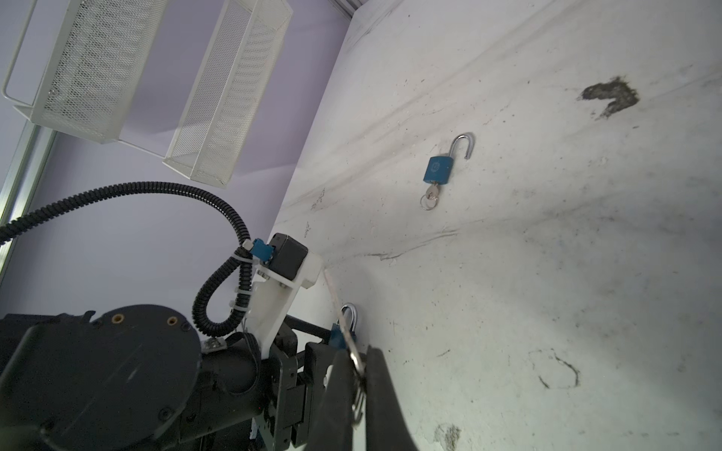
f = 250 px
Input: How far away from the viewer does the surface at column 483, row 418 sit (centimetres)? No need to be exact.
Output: 17
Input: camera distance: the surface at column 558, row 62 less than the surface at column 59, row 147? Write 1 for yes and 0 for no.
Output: 1
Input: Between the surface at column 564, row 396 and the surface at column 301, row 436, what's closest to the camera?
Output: surface at column 564, row 396
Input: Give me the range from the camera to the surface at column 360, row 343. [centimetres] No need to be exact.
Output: 27
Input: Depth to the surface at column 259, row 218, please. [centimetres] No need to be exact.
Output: 62
